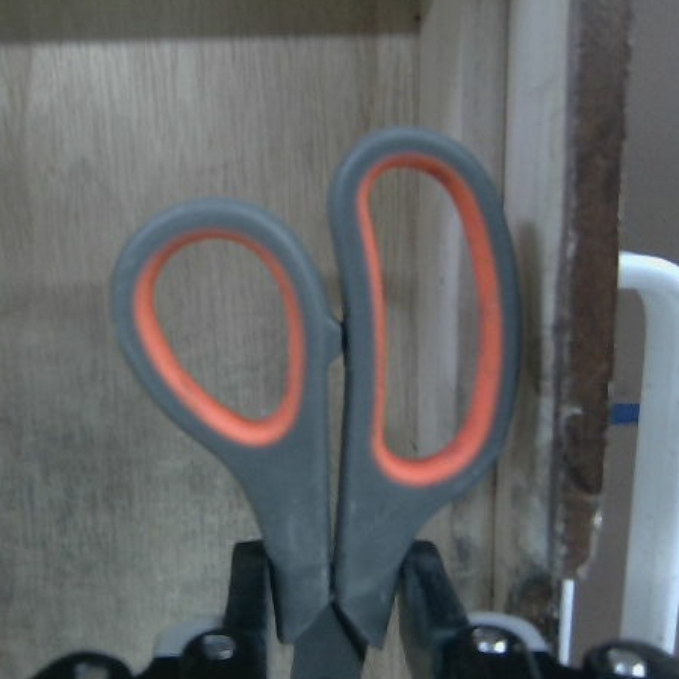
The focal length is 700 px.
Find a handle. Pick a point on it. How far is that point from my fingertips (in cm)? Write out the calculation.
Where the fingertips would meet: pixel (333, 586), depth: about 16.0 cm
Handle: pixel (390, 490), depth: about 14.1 cm
Ahead = object depth - fingertip depth = 14.1 - 16.0 = -1.9 cm
Right of the fingertips: about 1.0 cm
Down from the fingertips: about -2.6 cm
Straight-line distance = sqrt(ahead^2 + right^2 + down^2) = sqrt((-1.9)^2 + 1.0^2 + (-2.6)^2) = 3.4 cm
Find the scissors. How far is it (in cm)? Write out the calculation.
Location: (333, 581)
Edge pixels: (227, 467), (517, 322)
Size in the image = sqrt((517 - 227)^2 + (467 - 322)^2) = 324 px
True size: about 6.6 cm
Depth = focal length * true size / size in the image = 700 * 6.6 / 324 = 14.3 cm
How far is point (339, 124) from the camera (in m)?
0.181
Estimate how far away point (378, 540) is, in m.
0.142
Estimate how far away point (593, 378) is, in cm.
13.0
